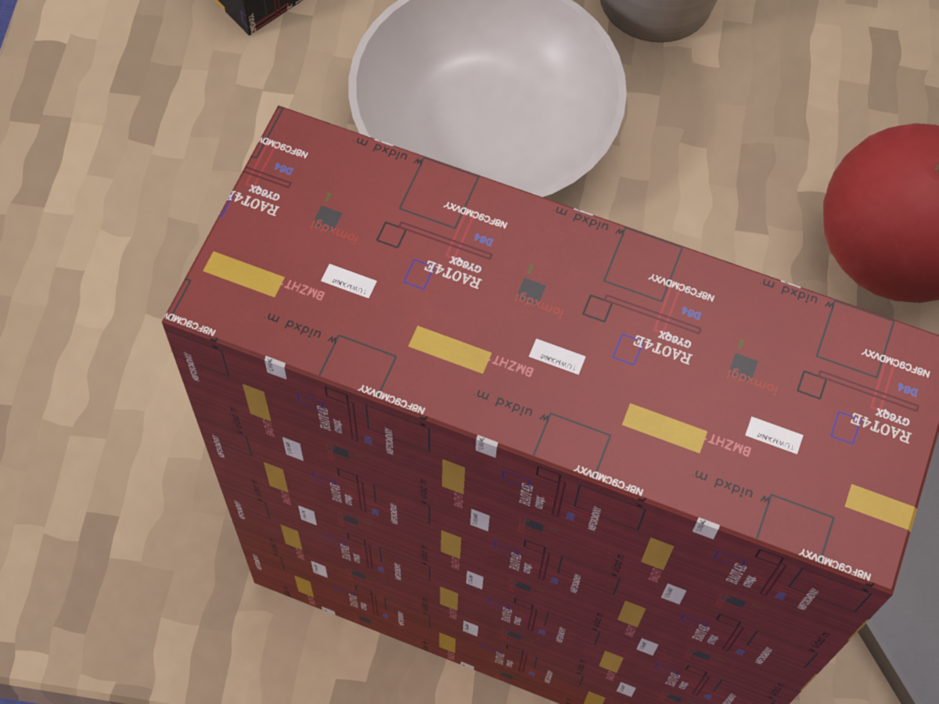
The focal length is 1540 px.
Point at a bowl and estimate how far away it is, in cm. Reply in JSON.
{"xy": [491, 88], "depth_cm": 63.0}
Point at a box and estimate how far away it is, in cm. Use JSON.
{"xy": [545, 429], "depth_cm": 34.5}
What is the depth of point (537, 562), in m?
0.40
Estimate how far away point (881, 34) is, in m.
0.65
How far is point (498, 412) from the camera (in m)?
0.35
